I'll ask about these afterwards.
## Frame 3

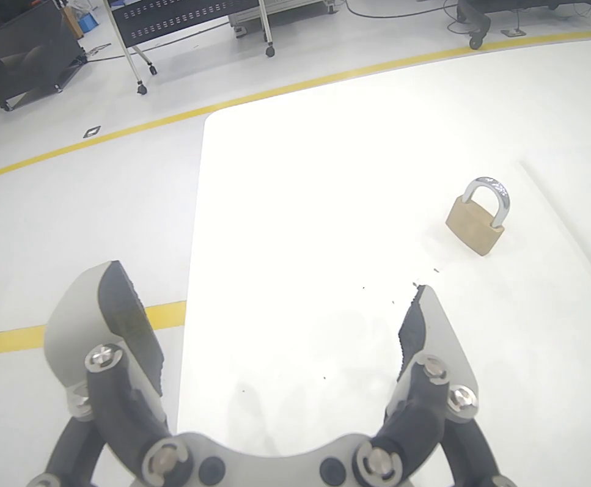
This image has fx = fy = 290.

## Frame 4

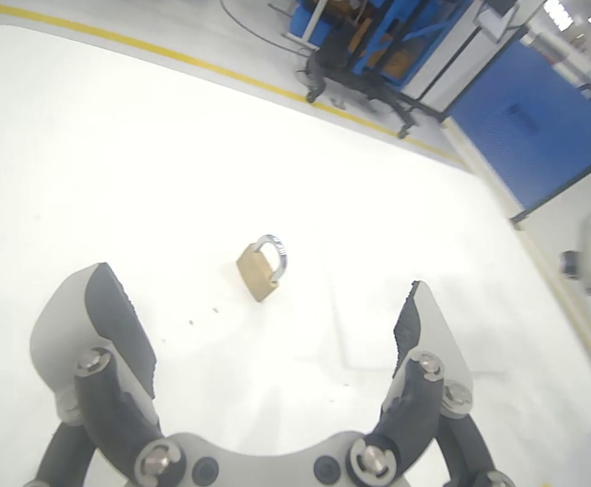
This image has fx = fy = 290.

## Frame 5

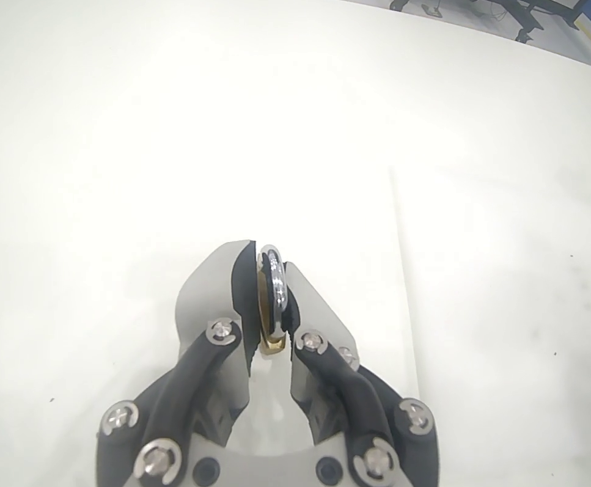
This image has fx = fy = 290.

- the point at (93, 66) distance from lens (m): 0.2
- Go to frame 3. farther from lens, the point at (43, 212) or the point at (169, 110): point at (169, 110)
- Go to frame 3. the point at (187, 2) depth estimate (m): 2.2
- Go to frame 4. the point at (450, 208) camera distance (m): 0.6
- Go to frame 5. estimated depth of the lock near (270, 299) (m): 0.1
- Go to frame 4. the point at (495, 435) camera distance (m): 0.3
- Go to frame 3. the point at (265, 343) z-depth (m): 0.2
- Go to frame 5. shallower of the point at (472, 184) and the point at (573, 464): point at (573, 464)
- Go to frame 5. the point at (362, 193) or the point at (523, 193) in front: point at (362, 193)
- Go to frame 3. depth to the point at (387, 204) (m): 0.3
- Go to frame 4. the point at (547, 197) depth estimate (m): 2.7
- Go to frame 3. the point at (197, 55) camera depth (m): 2.8
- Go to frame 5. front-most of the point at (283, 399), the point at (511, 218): point at (283, 399)
